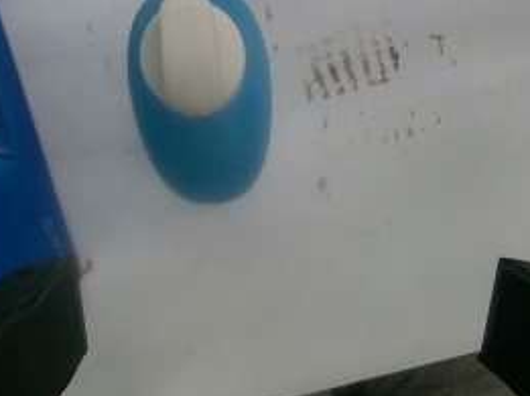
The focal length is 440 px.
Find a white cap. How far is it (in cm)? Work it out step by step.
Location: (191, 53)
Opposite edges: (141, 56), (244, 56)
Size in the image = 244 - 141 = 103 px
Real size ≈ 3.2 cm
Distance = focal length * real size / size in the image = 440 * 3.2 / 103 = 13.7 cm
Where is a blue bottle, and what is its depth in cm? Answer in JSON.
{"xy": [204, 106], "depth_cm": 14.1}
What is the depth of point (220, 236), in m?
0.34
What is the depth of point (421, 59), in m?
0.32
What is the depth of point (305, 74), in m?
0.32
